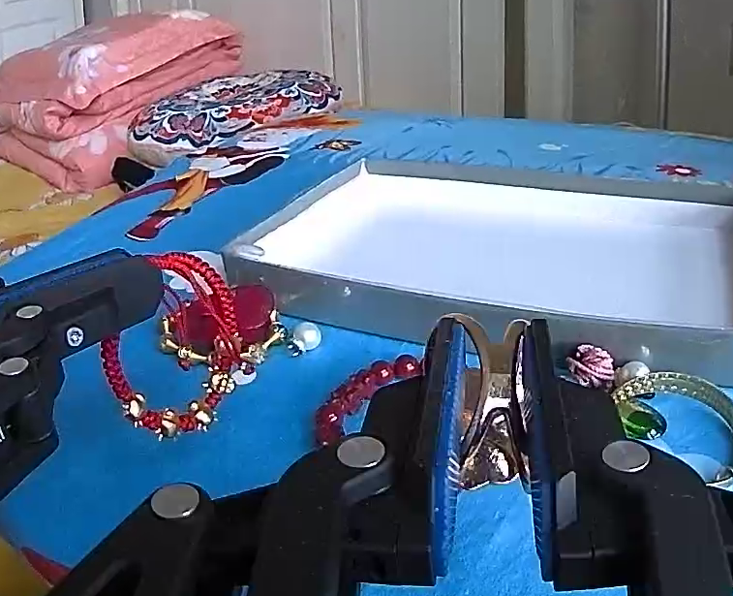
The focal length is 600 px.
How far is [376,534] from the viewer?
73 millimetres

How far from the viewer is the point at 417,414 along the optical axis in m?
0.095

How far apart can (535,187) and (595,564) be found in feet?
1.186

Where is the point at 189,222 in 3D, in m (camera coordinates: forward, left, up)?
(0.465, 0.144, 0.056)

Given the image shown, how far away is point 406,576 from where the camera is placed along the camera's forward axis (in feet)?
0.234

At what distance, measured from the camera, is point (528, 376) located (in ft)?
0.335

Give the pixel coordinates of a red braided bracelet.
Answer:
(167, 357)

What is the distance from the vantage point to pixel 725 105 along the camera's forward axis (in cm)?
76.1

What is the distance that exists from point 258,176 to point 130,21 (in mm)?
1030

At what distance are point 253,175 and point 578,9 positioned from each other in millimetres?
649

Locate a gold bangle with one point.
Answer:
[493,424]

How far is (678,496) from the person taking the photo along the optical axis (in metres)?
0.066

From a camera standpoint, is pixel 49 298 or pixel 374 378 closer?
pixel 49 298

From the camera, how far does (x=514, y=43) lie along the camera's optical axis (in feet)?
3.042

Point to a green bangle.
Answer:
[700,406]

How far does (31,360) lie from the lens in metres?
0.118

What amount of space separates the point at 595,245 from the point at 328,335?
0.174m

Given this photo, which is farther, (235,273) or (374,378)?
(235,273)

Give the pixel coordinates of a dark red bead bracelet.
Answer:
(362, 391)

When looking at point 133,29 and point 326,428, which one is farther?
point 133,29

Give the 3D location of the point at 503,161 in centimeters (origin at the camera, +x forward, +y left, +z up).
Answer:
(51.3, -12.1, 12.1)
